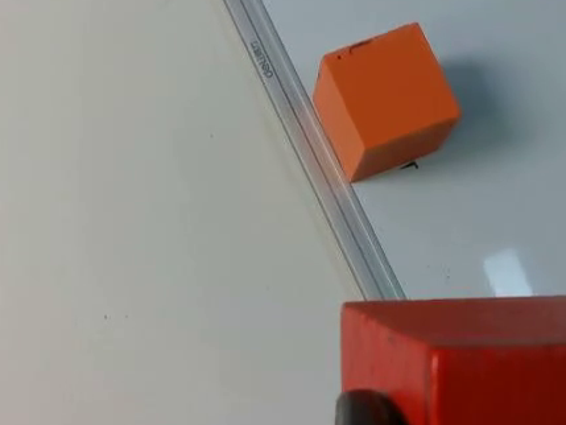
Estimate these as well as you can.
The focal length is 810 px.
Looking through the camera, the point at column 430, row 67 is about 37.8 cm away.
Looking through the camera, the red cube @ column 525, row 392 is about 10.6 cm away.
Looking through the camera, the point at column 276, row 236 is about 40.9 cm away.
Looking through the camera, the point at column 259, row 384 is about 38.6 cm away.
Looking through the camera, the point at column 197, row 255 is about 40.3 cm away.
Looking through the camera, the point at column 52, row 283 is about 39.2 cm away.
